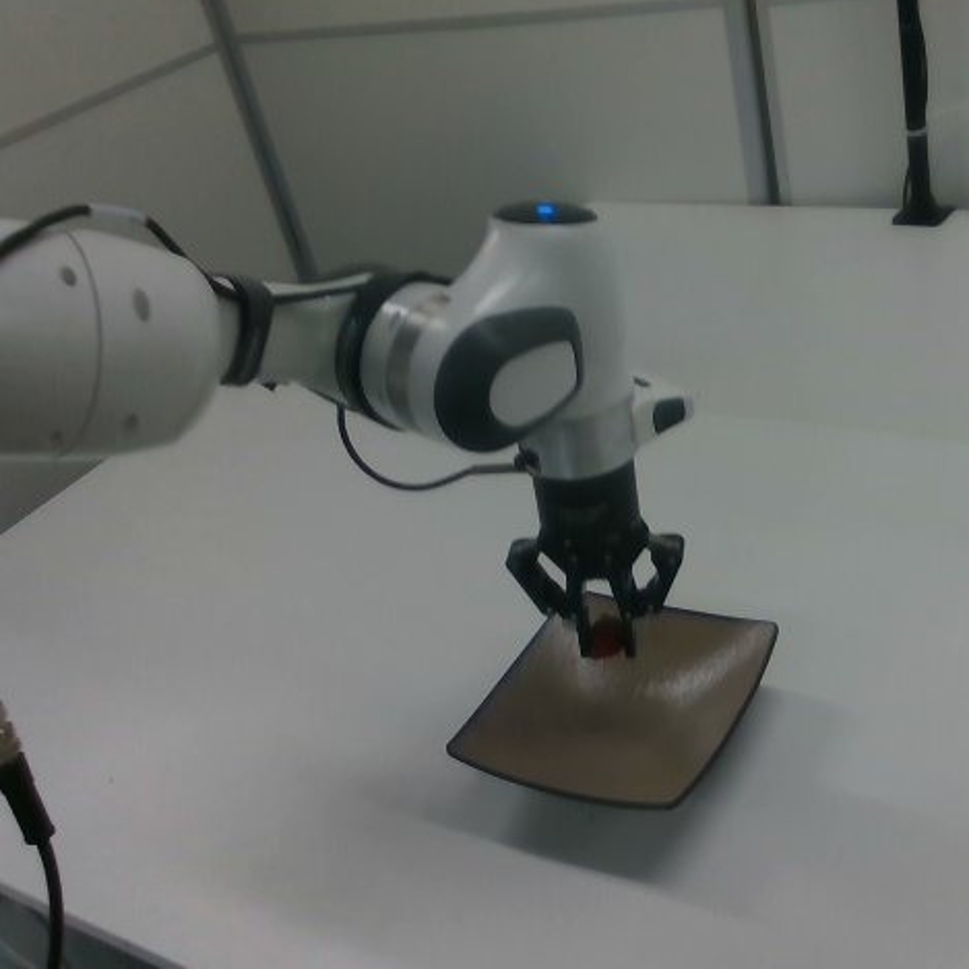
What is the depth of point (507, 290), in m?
0.765
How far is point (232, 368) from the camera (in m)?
0.744
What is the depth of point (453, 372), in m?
0.739
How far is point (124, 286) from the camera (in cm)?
56.8
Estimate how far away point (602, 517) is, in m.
0.886
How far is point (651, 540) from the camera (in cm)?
92.8
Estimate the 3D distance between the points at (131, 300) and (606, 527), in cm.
39.8
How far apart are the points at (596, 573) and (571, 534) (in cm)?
5.9
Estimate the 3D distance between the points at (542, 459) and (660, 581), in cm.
14.3
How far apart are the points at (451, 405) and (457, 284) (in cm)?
8.1
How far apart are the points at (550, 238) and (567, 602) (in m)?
0.300
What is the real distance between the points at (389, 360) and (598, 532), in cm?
20.7
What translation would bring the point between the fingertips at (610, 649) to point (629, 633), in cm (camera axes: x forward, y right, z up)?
-2.4, 1.5, 1.6
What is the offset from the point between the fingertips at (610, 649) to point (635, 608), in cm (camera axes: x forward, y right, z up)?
-3.7, 2.0, 3.7
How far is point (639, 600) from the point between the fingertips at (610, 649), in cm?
6.0
